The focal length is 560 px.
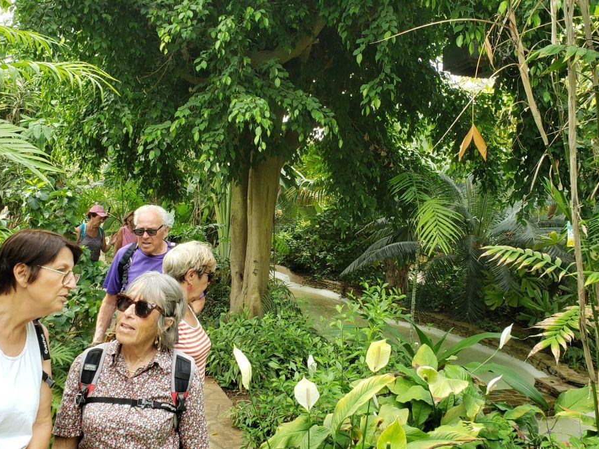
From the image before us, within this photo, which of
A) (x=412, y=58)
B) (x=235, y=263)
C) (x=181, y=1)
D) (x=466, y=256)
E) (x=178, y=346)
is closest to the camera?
(x=178, y=346)

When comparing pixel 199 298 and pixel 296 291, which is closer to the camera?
pixel 199 298

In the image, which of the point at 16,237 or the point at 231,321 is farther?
the point at 231,321

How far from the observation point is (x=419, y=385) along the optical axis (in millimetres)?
3087

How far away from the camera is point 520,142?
587 cm

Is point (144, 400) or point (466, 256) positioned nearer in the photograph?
point (144, 400)

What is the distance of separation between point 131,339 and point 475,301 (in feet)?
27.8

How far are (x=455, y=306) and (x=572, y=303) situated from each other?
6.62 feet

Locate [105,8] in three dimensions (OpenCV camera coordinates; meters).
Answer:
(-1.70, -1.89, 4.89)

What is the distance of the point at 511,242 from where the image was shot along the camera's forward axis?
374 inches

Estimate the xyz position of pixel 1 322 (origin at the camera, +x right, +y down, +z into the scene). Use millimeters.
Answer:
(-937, 308, 1756)

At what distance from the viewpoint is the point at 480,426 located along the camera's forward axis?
247 centimetres

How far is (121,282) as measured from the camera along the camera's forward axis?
3457 mm

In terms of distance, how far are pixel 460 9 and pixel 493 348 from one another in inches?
251

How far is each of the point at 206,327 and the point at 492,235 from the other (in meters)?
5.38

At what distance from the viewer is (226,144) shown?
5142mm

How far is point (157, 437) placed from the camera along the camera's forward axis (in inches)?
74.8

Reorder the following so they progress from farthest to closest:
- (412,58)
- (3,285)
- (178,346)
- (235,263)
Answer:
(235,263), (412,58), (178,346), (3,285)

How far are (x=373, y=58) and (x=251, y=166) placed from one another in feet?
5.84

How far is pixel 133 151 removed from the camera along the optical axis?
23.7 ft

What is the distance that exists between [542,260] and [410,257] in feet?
23.5

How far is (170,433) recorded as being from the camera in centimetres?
194

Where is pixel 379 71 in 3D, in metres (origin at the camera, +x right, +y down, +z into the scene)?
(0.84, -1.60, 5.91)
